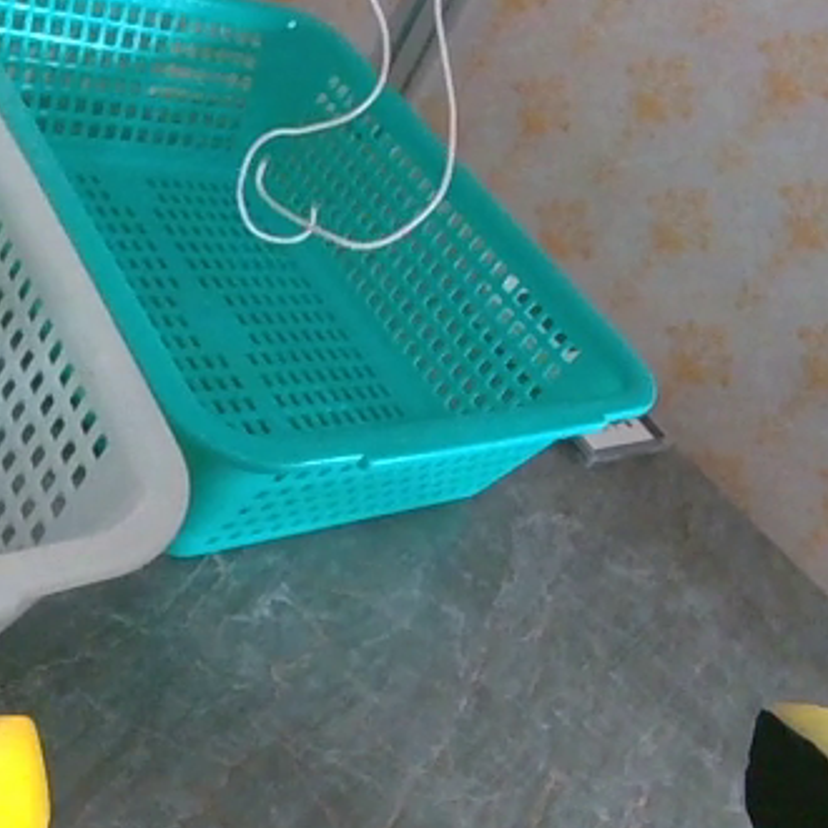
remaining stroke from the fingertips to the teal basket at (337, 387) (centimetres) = 40.8
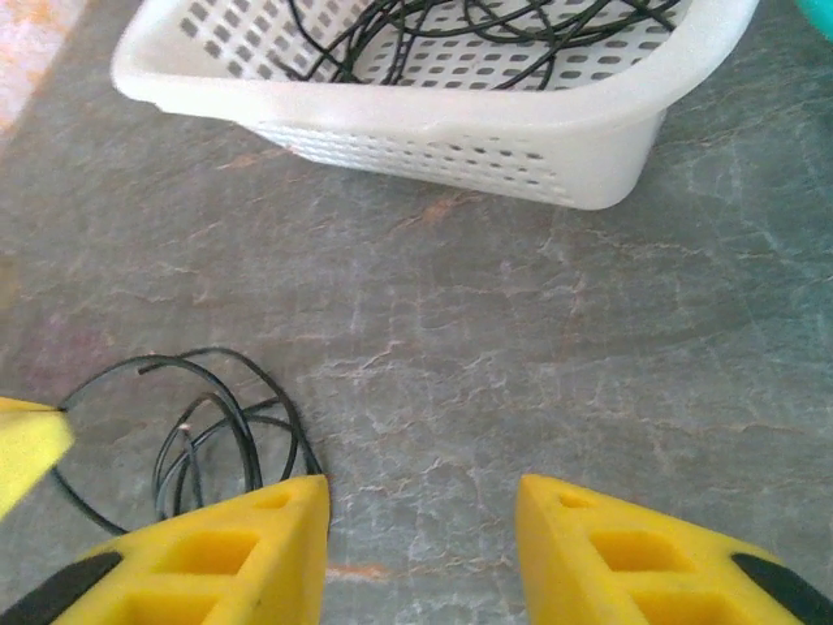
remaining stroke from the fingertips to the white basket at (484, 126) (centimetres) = 6.6
